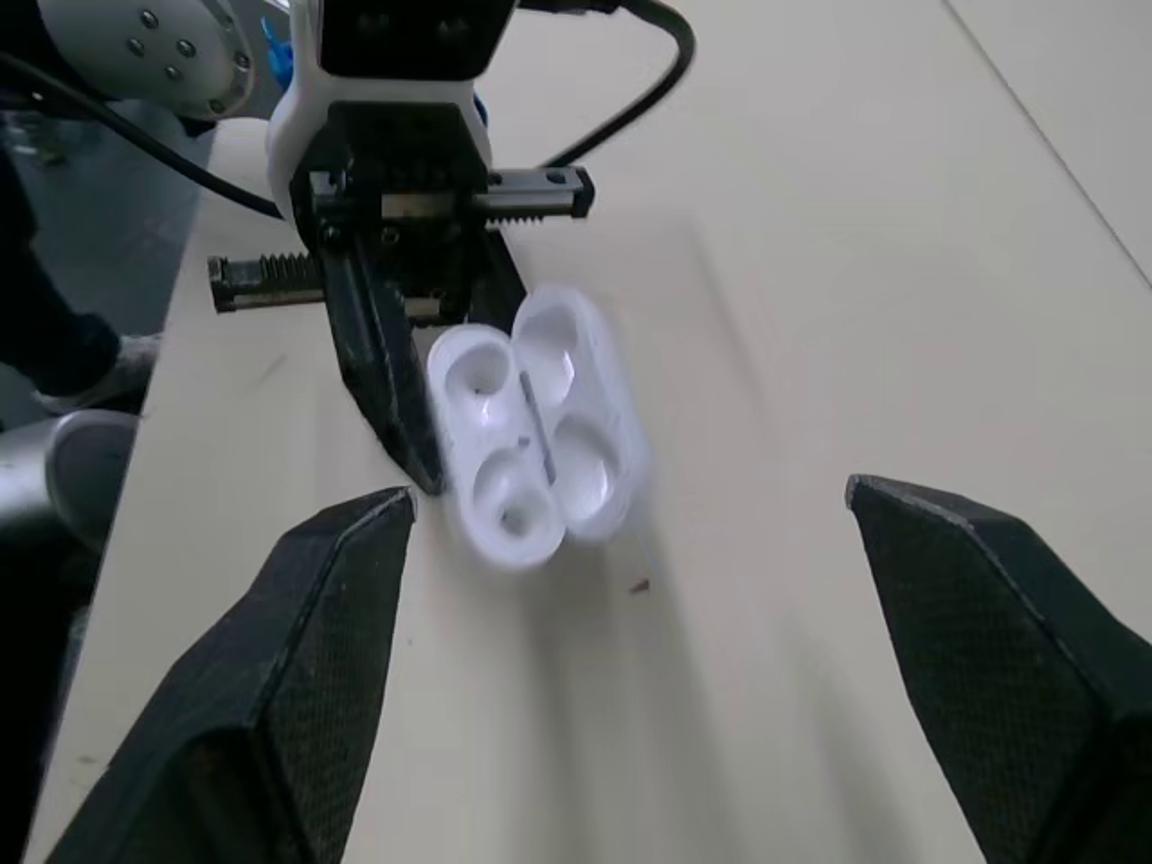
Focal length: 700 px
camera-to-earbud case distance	6 in.
